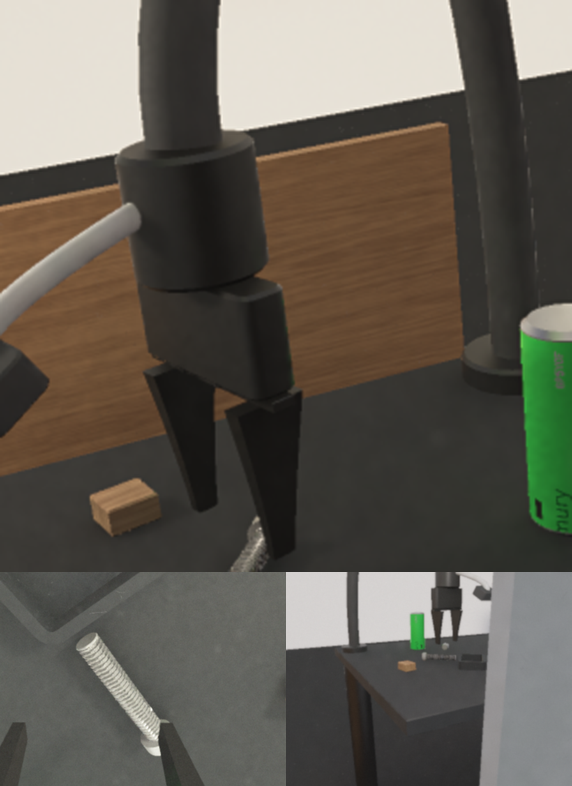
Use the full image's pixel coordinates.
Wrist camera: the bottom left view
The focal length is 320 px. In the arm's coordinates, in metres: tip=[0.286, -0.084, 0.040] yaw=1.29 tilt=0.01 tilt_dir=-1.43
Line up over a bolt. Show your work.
Bolt: at (121, 689)
Where the gripper would land: (94, 673)
Offset right in the image ~ 0.018 m
Offset up in the image ~ 0.000 m
Image right, in the arm's axes = (cos(yaw), sin(yaw)) = (cos(1.29), sin(1.29)) = (0.277, 0.961)
Image up, in the arm's axes = (-sin(yaw), cos(yaw)) = (-0.961, 0.277)
Move = offset right * image right + offset up * image up = 0.018 * (0.277, 0.961) + 0.000 * (-0.961, 0.277) = (0.005, 0.017) m
Goal = tip + move = (0.286, -0.084) + (0.005, 0.017) = (0.291, -0.067) m
Length of the move = sqrt(0.005**2 + 0.017**2) = 0.018 m
Lined up to begin with (within 0.02 m)? 0.018 < 0.02, so yes
